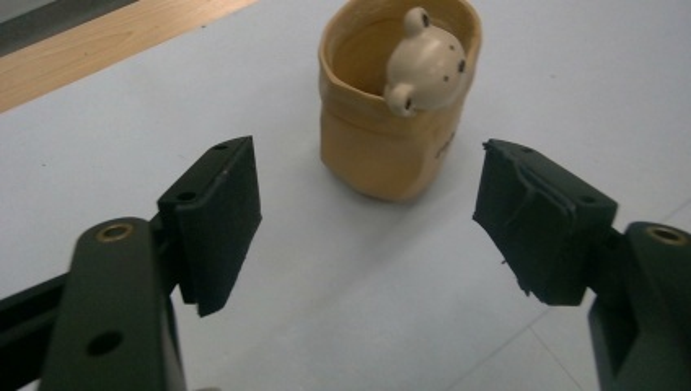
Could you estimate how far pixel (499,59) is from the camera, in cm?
24.3

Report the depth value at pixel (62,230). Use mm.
201

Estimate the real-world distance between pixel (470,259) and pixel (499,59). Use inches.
5.8

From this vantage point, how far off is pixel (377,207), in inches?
7.9

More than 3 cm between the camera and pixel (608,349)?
yes

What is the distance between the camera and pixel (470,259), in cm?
18.4

